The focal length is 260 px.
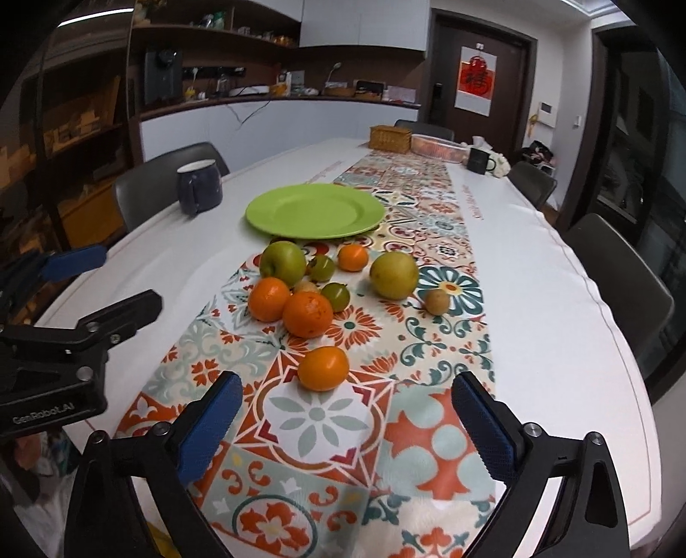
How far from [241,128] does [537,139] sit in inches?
93.37

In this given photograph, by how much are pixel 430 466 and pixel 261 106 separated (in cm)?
175.2

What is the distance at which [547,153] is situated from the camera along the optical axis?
4.916 ft

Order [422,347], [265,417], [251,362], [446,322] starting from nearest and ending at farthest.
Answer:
[265,417] < [251,362] < [422,347] < [446,322]

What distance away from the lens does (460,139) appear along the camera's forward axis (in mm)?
2017

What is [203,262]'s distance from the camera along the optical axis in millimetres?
306

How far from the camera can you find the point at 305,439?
160 mm

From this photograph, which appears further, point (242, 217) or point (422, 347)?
point (242, 217)

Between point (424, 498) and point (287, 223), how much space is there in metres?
0.37

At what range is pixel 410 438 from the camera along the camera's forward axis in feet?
0.54

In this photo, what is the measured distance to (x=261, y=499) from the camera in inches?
4.88

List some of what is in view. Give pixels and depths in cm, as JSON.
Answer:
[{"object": "yellow-green pear", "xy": [394, 274], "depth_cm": 24.7}, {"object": "green apple", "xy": [283, 262], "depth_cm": 24.6}, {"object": "black mug", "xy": [478, 159], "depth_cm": 84.3}, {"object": "kiwi", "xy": [438, 301], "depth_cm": 24.7}, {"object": "tray", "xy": [438, 146], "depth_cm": 90.0}, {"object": "patterned runner", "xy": [433, 343], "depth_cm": 23.3}]

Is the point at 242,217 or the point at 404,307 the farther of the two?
the point at 242,217

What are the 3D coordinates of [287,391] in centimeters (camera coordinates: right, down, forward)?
(-4.5, 7.3, 18.8)

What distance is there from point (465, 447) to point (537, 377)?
0.12 metres

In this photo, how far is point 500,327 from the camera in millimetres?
253

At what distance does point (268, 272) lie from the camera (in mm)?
252

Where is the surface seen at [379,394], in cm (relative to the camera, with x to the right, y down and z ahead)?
(2.5, 7.6, 19.2)
